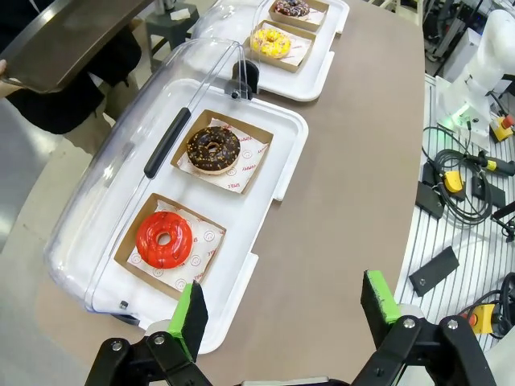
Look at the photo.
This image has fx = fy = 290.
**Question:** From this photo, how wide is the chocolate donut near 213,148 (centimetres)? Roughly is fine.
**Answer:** 9

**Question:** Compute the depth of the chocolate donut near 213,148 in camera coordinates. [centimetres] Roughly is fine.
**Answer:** 51

